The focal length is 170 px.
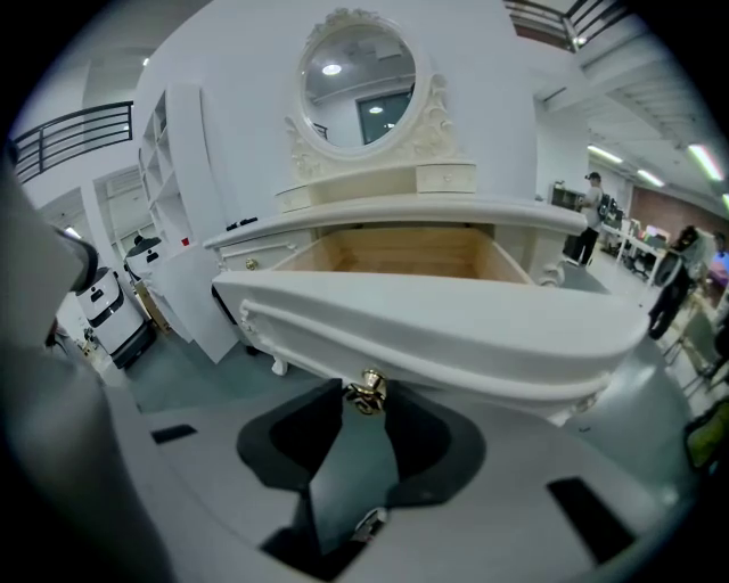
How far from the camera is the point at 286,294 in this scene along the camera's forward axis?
0.373 ft

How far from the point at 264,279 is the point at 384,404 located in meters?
0.126

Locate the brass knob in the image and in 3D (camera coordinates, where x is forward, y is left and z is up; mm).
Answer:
(367,391), at (99, -1, -62)

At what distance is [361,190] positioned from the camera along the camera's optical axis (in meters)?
0.568

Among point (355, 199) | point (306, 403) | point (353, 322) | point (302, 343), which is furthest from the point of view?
point (355, 199)

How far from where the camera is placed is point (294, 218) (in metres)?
0.305

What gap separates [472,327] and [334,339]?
7.9 cm

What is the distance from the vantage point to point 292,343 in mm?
136

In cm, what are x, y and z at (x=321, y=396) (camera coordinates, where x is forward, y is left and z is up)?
(7.9, 2.2, -5.4)

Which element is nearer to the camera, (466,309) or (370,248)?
(466,309)

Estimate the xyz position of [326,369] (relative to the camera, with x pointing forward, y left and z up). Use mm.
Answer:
(128, 31, -62)

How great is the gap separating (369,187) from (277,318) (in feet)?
1.916

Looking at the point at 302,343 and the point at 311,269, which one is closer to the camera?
the point at 302,343

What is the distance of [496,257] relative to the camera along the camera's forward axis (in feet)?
0.635

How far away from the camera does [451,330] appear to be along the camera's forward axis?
0.235ft

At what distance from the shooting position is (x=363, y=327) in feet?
0.315

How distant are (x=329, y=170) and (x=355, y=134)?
0.555 feet

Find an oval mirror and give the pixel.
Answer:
[365, 79]

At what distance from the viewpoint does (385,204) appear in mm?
233
